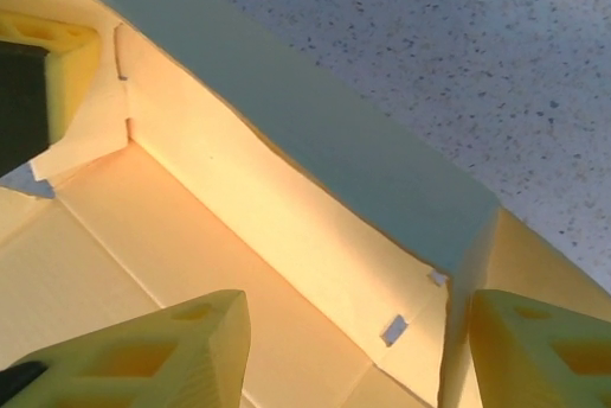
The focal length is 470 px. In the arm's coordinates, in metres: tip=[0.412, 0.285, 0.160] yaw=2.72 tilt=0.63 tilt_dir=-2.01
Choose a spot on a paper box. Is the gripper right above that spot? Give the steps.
Paper box: pixel (217, 164)
Going straight down, the gripper lands at: (356, 273)
Offset right in the picture ≈ -0.052 m
Offset up in the picture ≈ 0.040 m
Picture right, in the arm's axes = (cos(yaw), sin(yaw)) = (cos(2.72), sin(2.72)) = (-0.912, 0.409)
Picture up, in the arm's axes = (-sin(yaw), cos(yaw)) = (-0.409, -0.912)
Move = offset right × picture right + offset up × picture up = -0.052 × (-0.912, 0.409) + 0.040 × (-0.409, -0.912) = (0.031, -0.058) m
New position = tip + move = (0.412, 0.285) + (0.031, -0.058) = (0.443, 0.227) m
Length of the move = √(0.031² + (-0.058)²) = 0.066 m
Lined up (within 0.02 m)? 0.066 ≥ 0.02, so no
